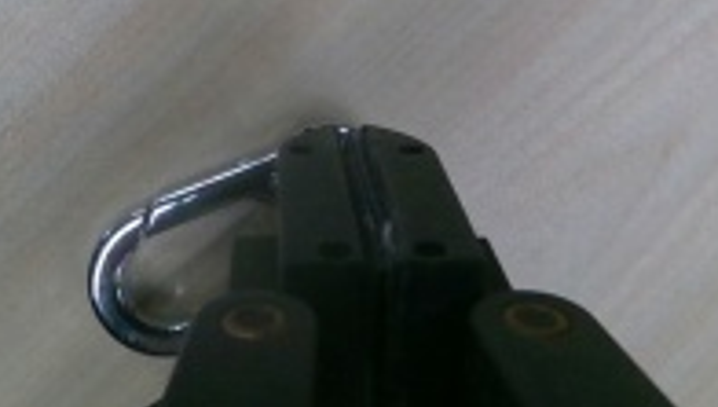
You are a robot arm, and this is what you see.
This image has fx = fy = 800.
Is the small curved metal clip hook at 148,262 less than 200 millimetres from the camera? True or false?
True
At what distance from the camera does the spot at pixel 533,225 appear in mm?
About 137 millimetres
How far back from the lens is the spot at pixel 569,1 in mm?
About 126 millimetres
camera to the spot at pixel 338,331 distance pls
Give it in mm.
About 81 millimetres
